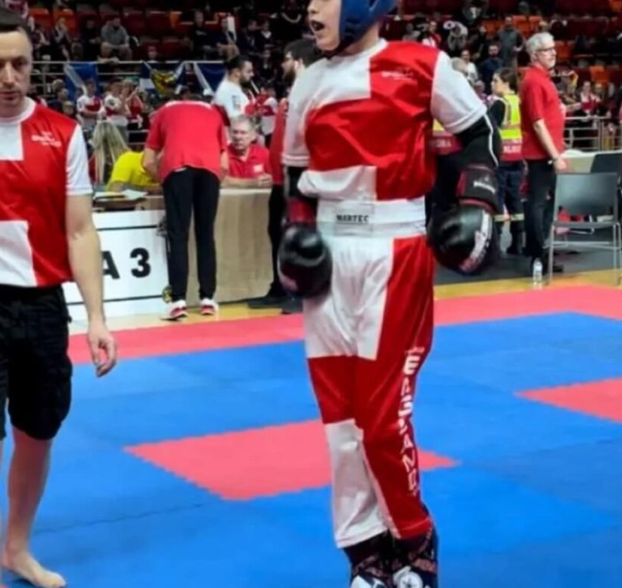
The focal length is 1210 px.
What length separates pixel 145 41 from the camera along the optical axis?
18657 millimetres

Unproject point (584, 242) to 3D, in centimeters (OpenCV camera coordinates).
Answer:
(246, -46, 1083)

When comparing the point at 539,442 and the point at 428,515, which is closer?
the point at 428,515

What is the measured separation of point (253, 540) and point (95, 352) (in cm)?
109

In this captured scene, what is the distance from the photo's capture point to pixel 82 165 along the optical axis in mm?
3736

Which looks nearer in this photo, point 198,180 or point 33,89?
point 198,180

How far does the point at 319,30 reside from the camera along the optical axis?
10.6 ft

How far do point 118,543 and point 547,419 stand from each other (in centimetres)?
254

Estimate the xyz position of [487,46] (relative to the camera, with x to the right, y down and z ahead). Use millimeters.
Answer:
(2802, -3923, 19070)

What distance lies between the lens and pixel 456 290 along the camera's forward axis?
10.0 metres

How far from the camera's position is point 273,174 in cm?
891

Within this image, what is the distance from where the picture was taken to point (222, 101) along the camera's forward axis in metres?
10.6

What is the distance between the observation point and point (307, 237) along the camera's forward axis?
3213 mm

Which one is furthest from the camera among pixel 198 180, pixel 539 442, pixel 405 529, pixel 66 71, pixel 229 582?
pixel 66 71

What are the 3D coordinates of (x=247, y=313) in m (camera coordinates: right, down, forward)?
(-0.49, 0.15, 9.30)

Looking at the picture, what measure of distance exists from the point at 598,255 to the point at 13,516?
29.0 ft

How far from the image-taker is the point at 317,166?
10.8 ft

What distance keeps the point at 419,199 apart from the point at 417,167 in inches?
3.6

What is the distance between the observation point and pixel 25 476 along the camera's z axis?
12.8 ft

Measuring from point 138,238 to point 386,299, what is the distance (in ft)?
20.7

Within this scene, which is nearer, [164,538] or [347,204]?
[347,204]

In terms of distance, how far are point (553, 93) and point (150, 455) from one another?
5.61m

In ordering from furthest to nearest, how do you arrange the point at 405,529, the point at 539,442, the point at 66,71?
1. the point at 66,71
2. the point at 539,442
3. the point at 405,529
